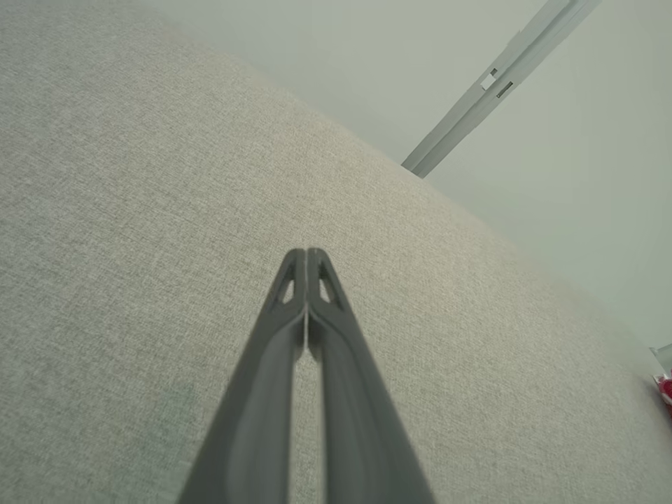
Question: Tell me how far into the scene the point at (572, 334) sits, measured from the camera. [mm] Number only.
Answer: 410

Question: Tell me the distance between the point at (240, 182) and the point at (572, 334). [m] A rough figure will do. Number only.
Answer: 0.40

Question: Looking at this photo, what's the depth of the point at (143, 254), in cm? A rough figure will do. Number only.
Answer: 17

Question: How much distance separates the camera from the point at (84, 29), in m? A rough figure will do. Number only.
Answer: 0.25

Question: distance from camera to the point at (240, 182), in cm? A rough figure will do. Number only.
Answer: 24

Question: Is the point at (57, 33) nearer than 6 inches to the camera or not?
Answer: no

